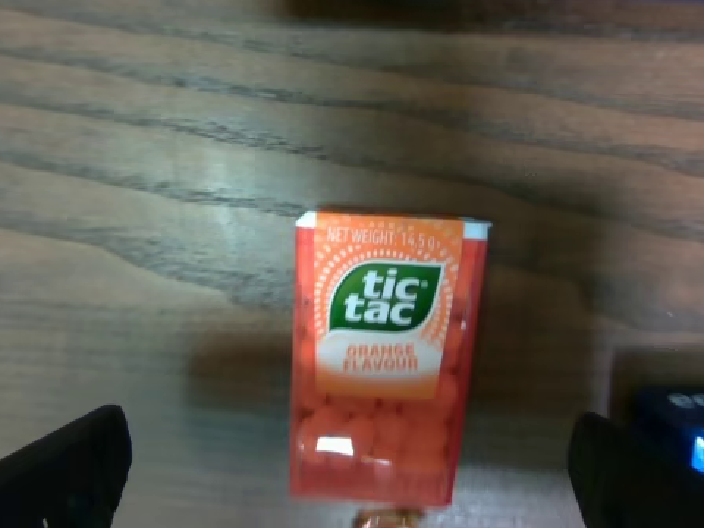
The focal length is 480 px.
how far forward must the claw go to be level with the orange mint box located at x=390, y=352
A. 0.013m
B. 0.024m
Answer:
A
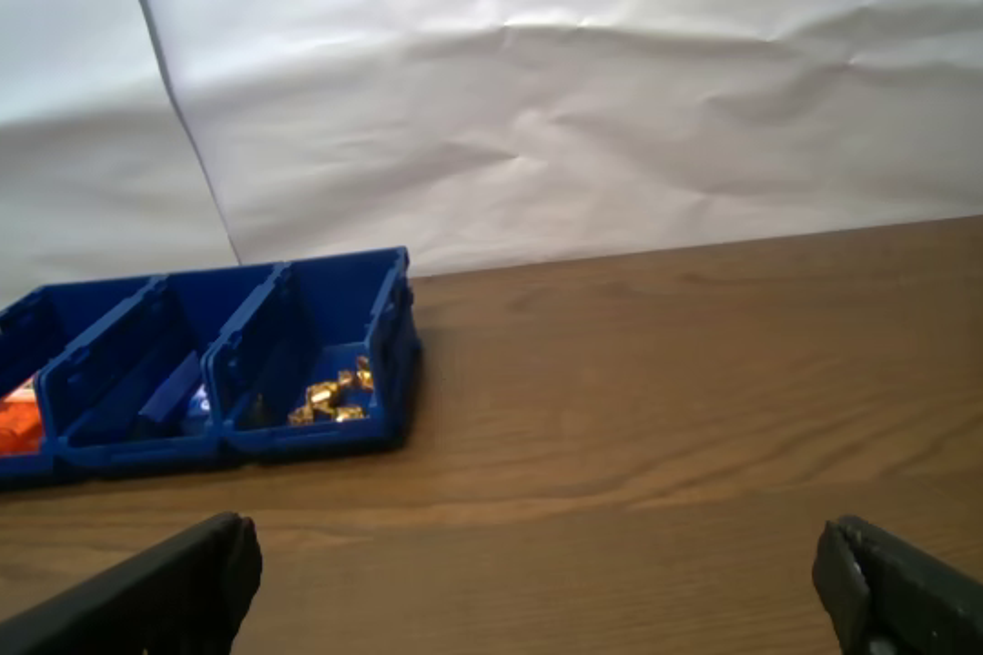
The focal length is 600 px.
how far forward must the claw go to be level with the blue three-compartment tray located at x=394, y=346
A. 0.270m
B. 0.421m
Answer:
A
